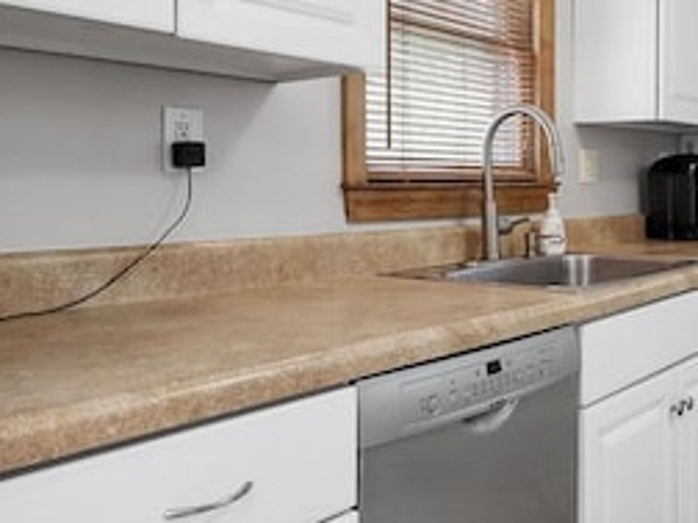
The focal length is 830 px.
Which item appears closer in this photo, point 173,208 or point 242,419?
point 242,419

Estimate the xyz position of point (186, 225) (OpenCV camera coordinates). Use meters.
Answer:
(-0.31, -0.08, 1.68)

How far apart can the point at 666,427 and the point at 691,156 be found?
140 centimetres

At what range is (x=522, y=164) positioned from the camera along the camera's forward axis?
2569mm

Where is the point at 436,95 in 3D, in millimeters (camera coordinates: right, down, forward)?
(247, -463, 2257)

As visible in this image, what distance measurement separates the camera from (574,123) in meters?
2.72

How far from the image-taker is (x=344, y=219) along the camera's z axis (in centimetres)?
201

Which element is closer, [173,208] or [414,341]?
[414,341]

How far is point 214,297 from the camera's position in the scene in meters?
1.65

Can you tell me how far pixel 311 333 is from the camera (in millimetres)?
1210

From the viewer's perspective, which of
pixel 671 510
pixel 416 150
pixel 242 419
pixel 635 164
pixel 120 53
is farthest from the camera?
pixel 635 164

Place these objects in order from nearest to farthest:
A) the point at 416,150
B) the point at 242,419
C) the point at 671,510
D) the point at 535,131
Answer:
the point at 242,419, the point at 671,510, the point at 416,150, the point at 535,131

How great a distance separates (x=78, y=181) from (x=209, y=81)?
0.35 meters

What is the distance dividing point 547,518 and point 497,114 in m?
1.28

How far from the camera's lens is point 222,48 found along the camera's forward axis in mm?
1363

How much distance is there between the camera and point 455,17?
2.28 m

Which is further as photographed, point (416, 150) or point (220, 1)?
point (416, 150)

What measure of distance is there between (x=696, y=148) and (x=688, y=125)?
392 millimetres

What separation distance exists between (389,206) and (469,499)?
3.13 feet

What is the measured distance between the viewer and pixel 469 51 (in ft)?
7.71

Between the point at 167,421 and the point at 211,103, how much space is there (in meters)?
0.95

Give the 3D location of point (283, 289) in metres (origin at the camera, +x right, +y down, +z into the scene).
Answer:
(-0.13, 0.05, 1.76)

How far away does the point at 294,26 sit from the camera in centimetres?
139
